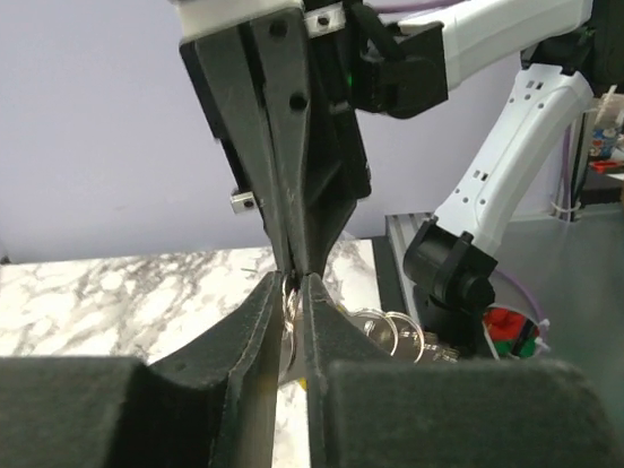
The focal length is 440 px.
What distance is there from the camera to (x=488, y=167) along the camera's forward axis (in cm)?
44.9

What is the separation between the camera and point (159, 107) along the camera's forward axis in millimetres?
710

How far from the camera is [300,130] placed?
7.40 inches

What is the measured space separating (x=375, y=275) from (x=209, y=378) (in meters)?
0.618

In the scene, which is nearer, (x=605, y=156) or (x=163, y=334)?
(x=163, y=334)

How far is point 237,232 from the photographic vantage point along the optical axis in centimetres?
82.4

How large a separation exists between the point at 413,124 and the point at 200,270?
423 mm

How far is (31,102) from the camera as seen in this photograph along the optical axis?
713mm

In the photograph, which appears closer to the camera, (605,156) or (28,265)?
(28,265)

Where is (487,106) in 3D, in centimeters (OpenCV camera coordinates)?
(28.1, -20.4, 70.2)

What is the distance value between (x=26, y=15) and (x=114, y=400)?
80.7 centimetres

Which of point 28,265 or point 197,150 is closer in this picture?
point 197,150

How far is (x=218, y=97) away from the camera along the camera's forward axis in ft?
0.650

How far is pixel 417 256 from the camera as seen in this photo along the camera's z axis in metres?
0.476

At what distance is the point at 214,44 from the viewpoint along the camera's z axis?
7.65 inches

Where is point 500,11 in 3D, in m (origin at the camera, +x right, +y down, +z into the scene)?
(0.151, -0.178, 0.349)

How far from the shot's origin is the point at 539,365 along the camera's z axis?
3.3 cm

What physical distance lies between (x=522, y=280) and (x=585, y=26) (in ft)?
1.119

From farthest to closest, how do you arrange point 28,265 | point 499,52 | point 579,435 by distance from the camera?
point 28,265
point 499,52
point 579,435

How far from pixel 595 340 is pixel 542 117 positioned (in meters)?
0.274

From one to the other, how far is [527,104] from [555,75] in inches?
1.38

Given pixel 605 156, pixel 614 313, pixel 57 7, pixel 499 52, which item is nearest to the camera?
pixel 499 52

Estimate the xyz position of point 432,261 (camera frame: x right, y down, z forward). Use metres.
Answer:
(0.125, 0.029, 0.460)
